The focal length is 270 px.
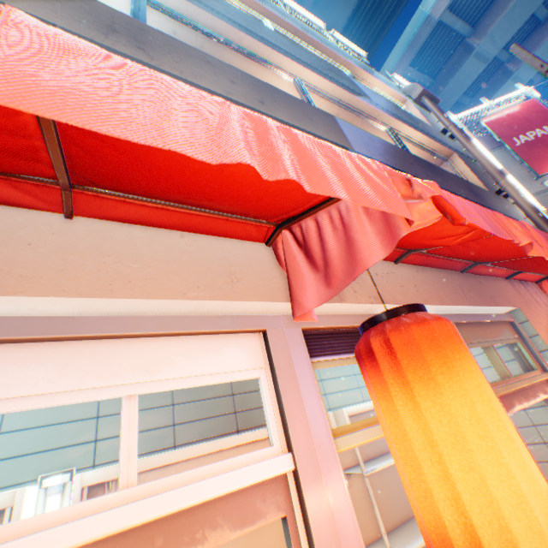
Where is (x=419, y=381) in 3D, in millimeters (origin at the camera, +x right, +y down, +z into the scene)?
(534, 393, 1003)

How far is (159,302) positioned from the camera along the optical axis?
1.43 m

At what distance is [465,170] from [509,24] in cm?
2150

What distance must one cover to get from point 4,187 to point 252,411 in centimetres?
303

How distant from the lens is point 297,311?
157cm

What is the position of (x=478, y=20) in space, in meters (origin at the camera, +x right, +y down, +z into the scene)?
(14.94, -18.51, 20.05)

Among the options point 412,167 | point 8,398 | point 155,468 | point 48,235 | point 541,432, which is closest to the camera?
point 8,398

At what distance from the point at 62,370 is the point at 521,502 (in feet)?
5.65

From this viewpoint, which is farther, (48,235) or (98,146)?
(48,235)

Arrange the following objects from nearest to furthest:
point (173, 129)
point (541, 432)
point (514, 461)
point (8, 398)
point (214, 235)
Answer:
point (173, 129), point (514, 461), point (8, 398), point (214, 235), point (541, 432)

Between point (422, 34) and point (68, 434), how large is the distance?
29120 millimetres

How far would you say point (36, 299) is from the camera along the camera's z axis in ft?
3.83

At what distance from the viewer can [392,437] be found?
1.05 meters

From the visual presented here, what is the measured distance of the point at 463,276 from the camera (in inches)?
135

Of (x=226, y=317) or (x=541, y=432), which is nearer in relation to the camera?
(x=226, y=317)

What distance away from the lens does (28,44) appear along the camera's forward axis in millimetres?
509

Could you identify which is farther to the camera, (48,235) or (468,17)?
(468,17)

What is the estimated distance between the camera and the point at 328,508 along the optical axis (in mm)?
1347

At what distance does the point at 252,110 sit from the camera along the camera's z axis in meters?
3.15

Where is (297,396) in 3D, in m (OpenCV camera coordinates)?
(0.14, 0.71, 1.60)

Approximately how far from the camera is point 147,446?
263cm

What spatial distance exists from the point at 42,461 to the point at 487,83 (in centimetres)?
3544

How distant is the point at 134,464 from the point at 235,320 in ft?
2.67
